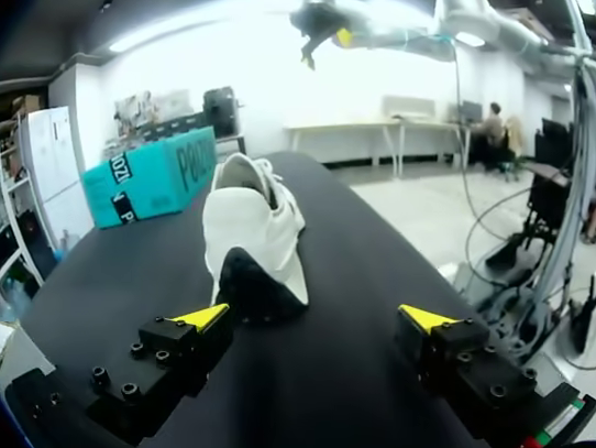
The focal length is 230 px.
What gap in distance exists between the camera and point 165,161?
410mm

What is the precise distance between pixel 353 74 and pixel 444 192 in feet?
6.731

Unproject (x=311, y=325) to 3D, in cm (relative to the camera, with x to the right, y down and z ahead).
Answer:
(1.1, 8.7, 18.7)

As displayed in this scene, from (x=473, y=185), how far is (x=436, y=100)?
1699 millimetres

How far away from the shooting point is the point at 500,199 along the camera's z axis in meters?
2.003

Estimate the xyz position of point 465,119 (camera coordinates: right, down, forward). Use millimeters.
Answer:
(2933, -1867, 3016)

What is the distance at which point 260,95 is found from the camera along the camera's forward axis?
271.2 cm

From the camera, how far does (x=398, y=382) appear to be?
125 mm

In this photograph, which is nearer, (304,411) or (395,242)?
(304,411)

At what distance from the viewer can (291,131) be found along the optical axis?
106.89 inches

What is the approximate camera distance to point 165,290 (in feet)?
0.797

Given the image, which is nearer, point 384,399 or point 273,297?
point 384,399

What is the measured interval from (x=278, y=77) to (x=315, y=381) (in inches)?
127.87

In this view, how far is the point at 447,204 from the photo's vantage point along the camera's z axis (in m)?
2.044

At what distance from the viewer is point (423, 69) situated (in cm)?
278.3

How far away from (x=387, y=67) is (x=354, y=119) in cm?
113.1

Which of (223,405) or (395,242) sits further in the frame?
(395,242)

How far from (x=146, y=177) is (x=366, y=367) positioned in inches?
19.98

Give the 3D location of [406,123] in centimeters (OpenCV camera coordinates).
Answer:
(142.4, -134.1, 265.1)

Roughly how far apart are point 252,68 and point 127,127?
6.678 ft

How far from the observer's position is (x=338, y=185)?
500mm

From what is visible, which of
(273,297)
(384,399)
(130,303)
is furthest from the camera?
(130,303)

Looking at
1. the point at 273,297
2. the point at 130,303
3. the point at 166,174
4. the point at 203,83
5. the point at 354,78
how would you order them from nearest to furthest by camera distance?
the point at 273,297 < the point at 130,303 < the point at 166,174 < the point at 203,83 < the point at 354,78
